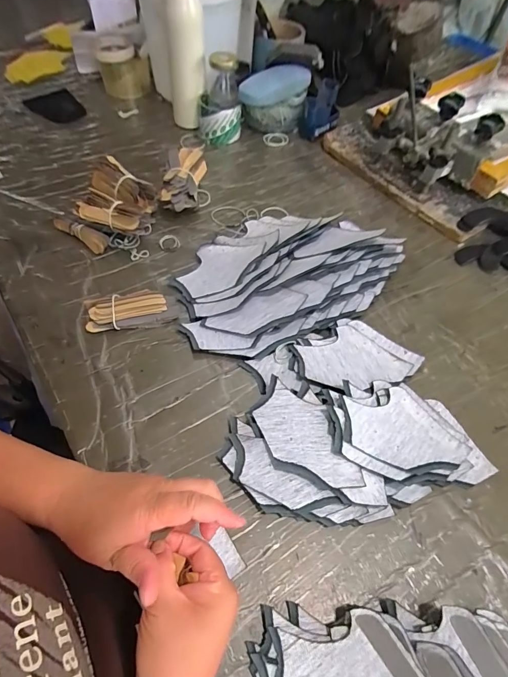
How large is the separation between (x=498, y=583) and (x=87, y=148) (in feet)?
2.95

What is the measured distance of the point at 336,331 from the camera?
19.82 inches

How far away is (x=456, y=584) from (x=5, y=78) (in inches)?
47.43

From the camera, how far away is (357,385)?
0.45m

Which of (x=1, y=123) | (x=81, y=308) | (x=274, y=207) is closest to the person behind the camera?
(x=81, y=308)

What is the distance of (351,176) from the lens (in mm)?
735

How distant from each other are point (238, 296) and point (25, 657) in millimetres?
416

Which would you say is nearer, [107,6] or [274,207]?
[274,207]

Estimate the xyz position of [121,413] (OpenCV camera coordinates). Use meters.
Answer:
(-0.157, 0.094, 0.405)

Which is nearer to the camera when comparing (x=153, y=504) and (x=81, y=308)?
(x=153, y=504)

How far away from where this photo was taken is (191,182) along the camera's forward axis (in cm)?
62.3

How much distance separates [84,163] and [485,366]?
0.72 m

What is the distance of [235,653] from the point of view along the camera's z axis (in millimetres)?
280

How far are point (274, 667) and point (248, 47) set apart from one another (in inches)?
43.03

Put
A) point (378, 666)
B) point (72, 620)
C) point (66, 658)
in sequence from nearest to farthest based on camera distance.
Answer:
point (66, 658) → point (72, 620) → point (378, 666)

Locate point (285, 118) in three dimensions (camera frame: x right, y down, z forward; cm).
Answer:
(5.5, -41.7, 78.9)

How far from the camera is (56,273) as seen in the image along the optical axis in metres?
0.53

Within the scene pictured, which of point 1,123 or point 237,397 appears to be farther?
point 1,123

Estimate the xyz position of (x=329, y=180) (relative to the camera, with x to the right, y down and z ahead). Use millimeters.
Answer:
(131, -274, 723)

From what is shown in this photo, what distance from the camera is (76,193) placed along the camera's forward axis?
2.103 feet

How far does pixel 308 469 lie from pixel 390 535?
106 millimetres

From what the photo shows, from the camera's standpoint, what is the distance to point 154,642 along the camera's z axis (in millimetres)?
207

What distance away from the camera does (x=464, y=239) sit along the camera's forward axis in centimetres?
63.4
